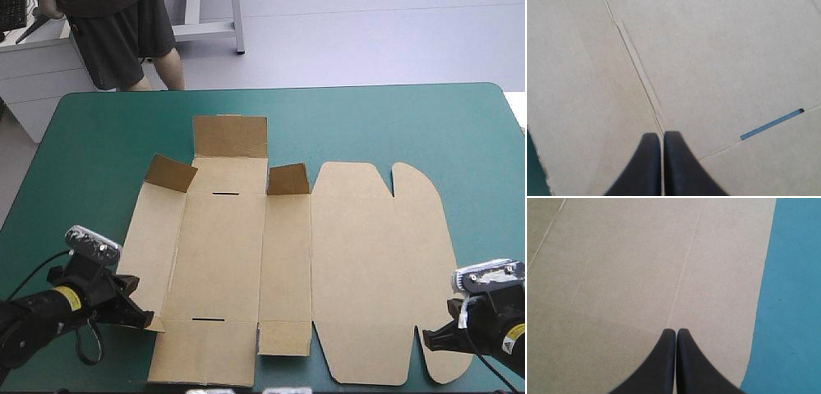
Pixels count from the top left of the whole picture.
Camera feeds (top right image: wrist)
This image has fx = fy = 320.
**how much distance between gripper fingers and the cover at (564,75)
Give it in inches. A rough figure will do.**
around 8 inches

